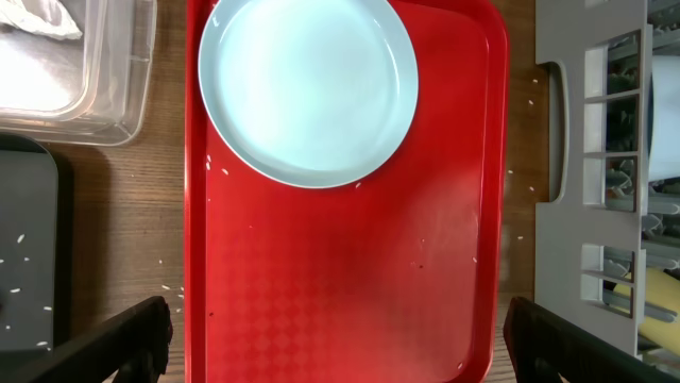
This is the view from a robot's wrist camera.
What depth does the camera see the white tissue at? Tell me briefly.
The white tissue sits 22.7 centimeters from the camera.

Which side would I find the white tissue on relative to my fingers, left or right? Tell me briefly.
To reach the white tissue, the hand has to go left.

